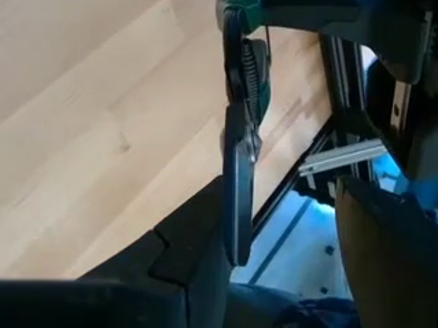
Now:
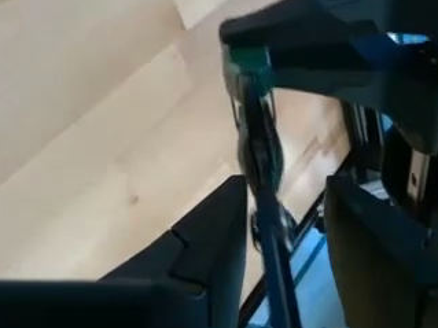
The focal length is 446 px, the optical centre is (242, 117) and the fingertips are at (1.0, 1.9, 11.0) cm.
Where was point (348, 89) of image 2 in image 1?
[336, 25]
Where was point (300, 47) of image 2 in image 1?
out of view
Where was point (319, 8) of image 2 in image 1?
out of view
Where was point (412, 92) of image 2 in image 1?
[395, 26]
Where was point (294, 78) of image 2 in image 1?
[284, 16]
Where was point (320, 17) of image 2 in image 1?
out of view
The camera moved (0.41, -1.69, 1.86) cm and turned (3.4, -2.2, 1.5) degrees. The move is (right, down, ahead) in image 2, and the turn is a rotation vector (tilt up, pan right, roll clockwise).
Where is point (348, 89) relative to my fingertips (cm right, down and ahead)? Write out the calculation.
Match in image 1: (336, 25)
Lens distortion: small
With the camera's turn undone = (336, 25) rotated by (-3.4, 2.2, -1.5) degrees = (351, 49)
Shift in y = 49 - 89 = -40 px
Pixels from centre = 49 - 117 = -68 px
Depth = (focal length * move down - pixels from centre * move ahead) / shift = (446 * (-1.69) - (-68) * 1.86) / (-40) = (-753.74 - (-126.48)) / (-40) = -627.26 / (-40) = 15.7 cm
Right of the camera = (x - centre x) * depth / focal length = (348 - 242) * 15.7 / 446 = 3.7 cm
Down from the camera = (y - centre y) * depth / focal length = (89 - 117) * 15.7 / 446 = -1.0 cm
From the fingertips = (right, down, depth) - fingertips = (3.7, -1.0, 15.7) - (1.0, 1.9, 11.0) = (2.7, -2.9, 4.7) cm
Would closing now pinch that exact spot? no
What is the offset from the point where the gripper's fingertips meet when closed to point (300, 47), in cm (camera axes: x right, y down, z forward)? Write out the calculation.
Match in image 1: out of view, so can't triangulate
Depth ≈ 15.7 cm
Right of the camera = (x - centre x) * depth / focal length = (300 - 242) * 15.7 / 446 = 2.0 cm
Down from the camera = (y - centre y) * depth / focal length = (47 - 117) * 15.7 / 446 = -2.5 cm
From the fingertips = (right, down, depth) - fingertips = (2.0, -2.5, 15.7) - (1.0, 1.9, 11.0) = (1.0, -4.4, 4.7) cm
Would closing now pinch that exact spot? no
